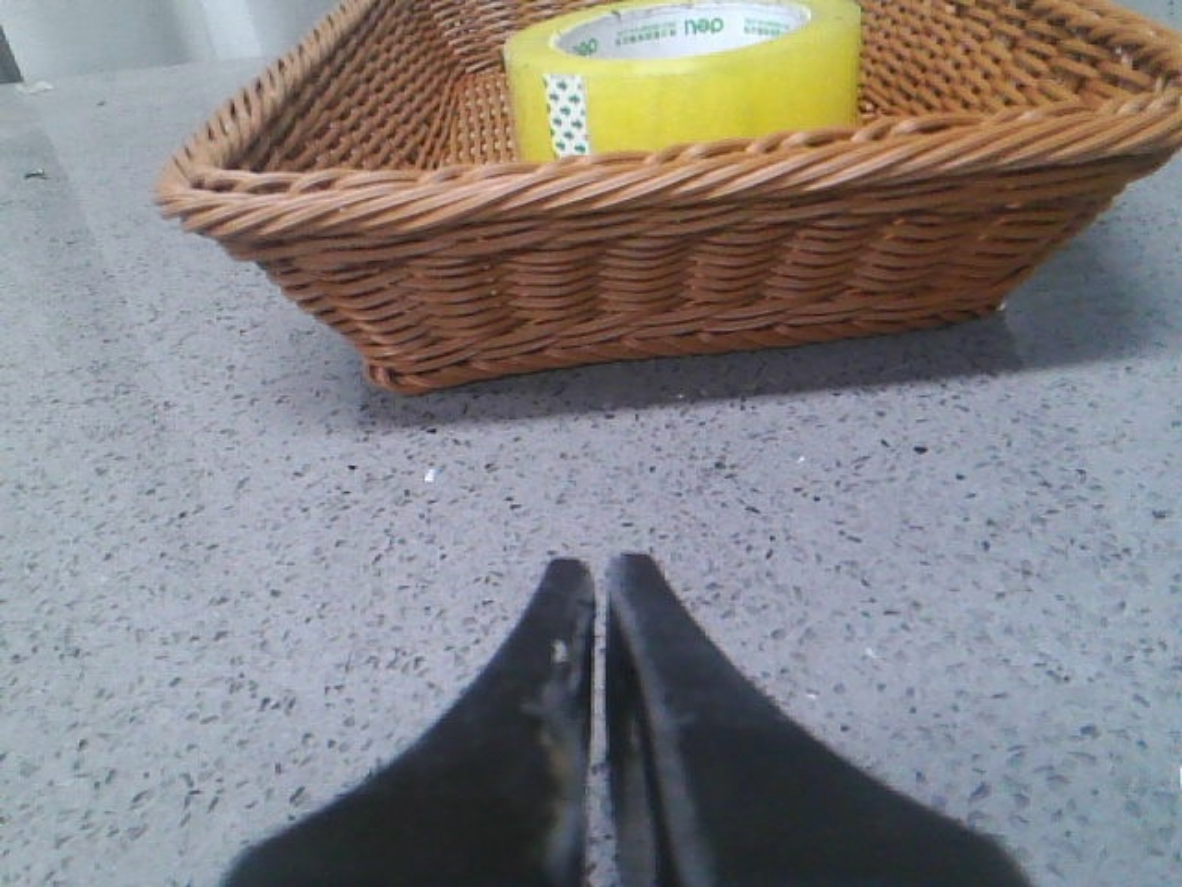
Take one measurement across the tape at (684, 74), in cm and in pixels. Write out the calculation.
True size ≈ 10.4 cm
Opposite edges: (508, 88), (859, 56)
Size in pixels = √((859 - 508)² + (88 - 56)²) = 352 px
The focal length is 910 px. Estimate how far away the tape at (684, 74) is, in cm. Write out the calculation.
Distance = focal length · true size / size in pixels = 910 · 10.4 / 352 = 26.9 cm
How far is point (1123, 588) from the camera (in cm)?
16.9
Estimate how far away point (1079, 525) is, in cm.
18.3
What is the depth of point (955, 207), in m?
0.190
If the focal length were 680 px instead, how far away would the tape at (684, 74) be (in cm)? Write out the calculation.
Distance = focal length · true size / size in pixels = 680 · 10.4 / 352 = 20.1 cm
